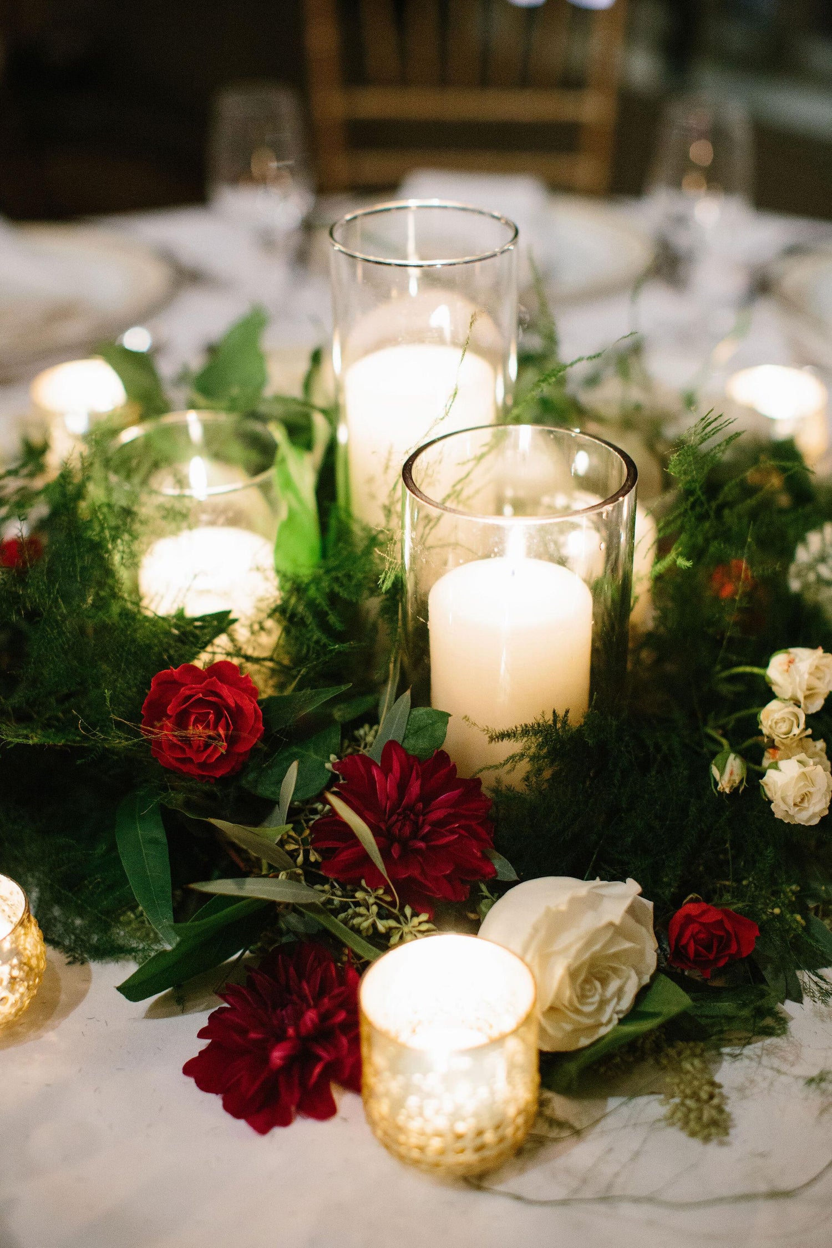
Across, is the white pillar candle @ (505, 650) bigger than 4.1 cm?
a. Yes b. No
a.
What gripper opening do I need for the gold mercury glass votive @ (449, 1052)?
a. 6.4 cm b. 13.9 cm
a.
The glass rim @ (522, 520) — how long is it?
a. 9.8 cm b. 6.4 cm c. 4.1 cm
a.
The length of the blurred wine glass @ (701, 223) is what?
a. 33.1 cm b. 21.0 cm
b.
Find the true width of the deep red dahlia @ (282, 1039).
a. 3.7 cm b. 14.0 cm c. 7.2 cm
c.
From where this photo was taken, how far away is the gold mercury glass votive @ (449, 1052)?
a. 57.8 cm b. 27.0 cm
a.
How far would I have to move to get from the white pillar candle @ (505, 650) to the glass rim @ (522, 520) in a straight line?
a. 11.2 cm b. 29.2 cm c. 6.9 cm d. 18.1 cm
c.
